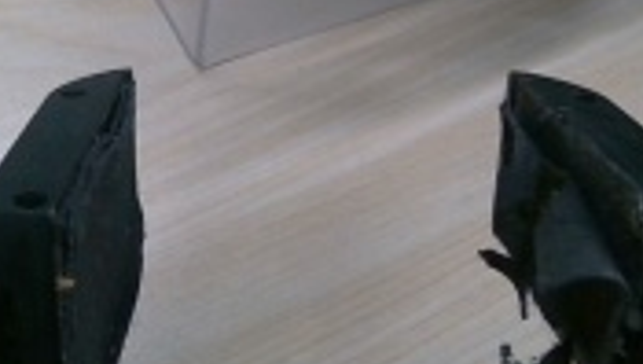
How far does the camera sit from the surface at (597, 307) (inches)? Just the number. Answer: 3.3
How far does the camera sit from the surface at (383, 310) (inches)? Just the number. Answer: 6.8
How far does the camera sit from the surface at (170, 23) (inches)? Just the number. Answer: 7.9
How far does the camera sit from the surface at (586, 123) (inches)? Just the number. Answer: 3.7
